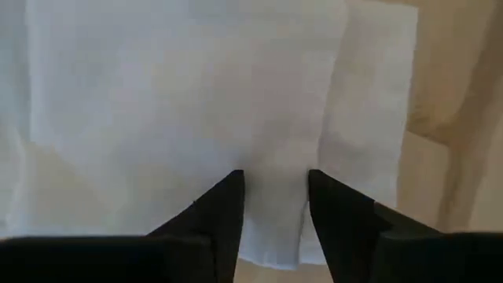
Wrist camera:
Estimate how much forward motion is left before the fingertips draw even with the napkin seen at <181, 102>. The approach-axis offset between the TCP and the napkin seen at <181, 102> is 1.2 cm.
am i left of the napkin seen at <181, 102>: No
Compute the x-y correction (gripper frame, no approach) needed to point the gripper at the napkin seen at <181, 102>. To center the napkin seen at <181, 102> on the tool axis, the gripper moves 4.0 cm to the left and 3.3 cm up.
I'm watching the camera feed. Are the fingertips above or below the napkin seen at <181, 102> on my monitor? The fingertips appear below the napkin seen at <181, 102> in the 2D image.
